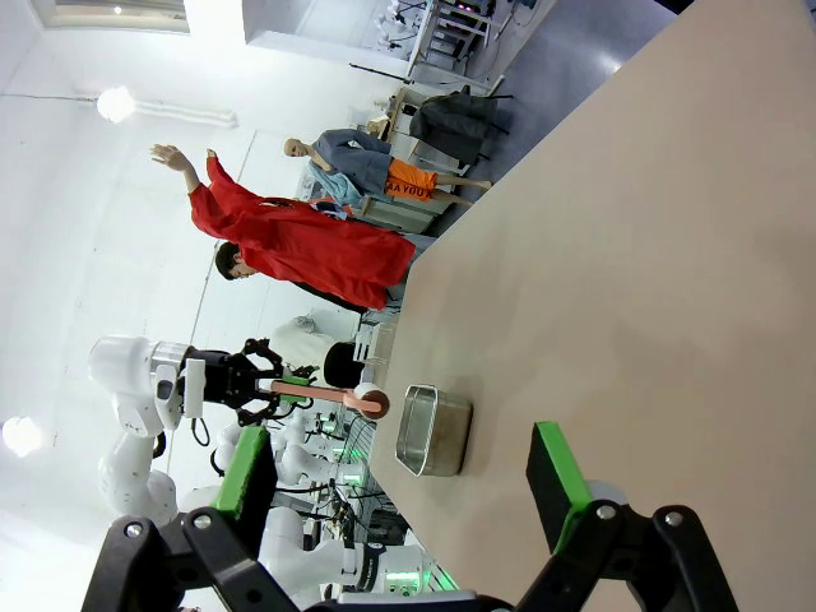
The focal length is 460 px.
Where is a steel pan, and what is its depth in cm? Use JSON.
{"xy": [432, 432], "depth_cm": 57.8}
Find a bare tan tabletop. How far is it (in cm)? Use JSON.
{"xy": [638, 255], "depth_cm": 34.3}
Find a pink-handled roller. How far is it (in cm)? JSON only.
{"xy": [358, 399], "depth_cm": 64.5}
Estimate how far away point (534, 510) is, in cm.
39.7
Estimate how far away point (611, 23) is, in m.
1.84
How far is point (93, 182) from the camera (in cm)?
392.4
